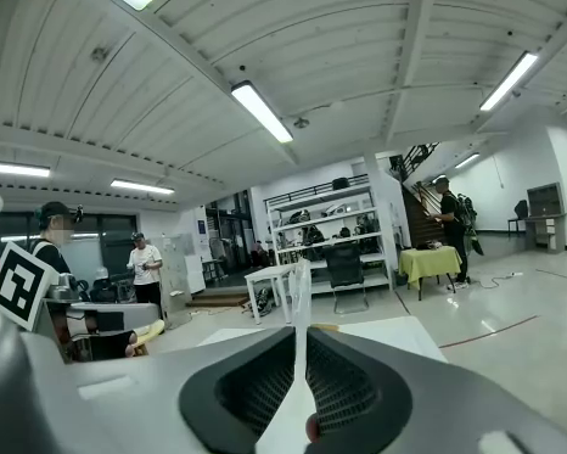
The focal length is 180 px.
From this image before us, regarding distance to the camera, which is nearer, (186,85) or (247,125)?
(186,85)

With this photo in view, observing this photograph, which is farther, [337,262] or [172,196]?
[172,196]

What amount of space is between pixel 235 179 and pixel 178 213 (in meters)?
2.072

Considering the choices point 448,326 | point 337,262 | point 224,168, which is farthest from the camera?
point 224,168

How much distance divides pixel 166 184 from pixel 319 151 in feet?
11.171

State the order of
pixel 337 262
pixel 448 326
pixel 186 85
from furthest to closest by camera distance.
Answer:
pixel 337 262 → pixel 186 85 → pixel 448 326

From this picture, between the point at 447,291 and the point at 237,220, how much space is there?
5160 mm

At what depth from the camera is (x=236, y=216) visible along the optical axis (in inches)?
209.14

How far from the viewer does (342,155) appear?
3.582m

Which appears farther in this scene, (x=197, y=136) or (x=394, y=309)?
(x=197, y=136)

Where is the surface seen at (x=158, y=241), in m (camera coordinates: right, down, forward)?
(-3.129, 0.321, 4.226)

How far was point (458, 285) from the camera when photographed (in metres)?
1.955

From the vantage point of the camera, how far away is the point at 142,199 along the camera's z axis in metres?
4.229

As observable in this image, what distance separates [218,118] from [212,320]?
3.262 m

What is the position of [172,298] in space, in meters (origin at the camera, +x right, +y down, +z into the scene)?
(-2.758, 1.697, 4.022)

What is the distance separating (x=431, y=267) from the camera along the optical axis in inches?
76.46

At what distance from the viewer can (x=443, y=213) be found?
2.170m

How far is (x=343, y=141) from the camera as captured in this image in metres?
3.431

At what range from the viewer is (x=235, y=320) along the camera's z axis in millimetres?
2891

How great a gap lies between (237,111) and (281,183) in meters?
3.739

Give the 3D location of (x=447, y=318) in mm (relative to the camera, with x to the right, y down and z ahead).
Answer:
(1782, 988, 1419)

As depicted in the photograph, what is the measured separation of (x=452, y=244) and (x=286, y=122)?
10.263 feet

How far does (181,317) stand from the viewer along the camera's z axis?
3.491 metres
